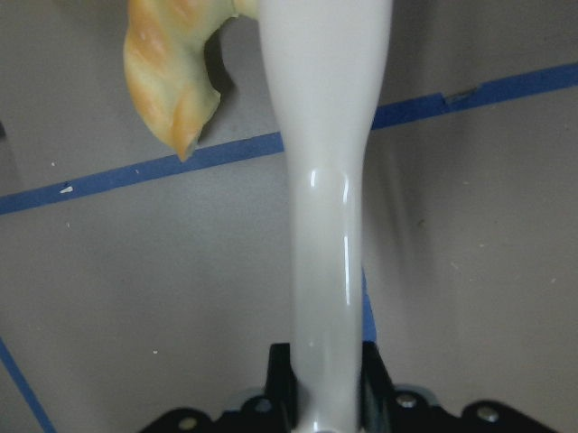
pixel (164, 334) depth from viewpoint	0.255 meters
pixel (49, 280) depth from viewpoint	0.249 meters
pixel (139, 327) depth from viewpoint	0.256 meters
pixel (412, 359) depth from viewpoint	0.242 meters
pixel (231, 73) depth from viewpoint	0.194 meters
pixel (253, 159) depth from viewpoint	0.207 meters
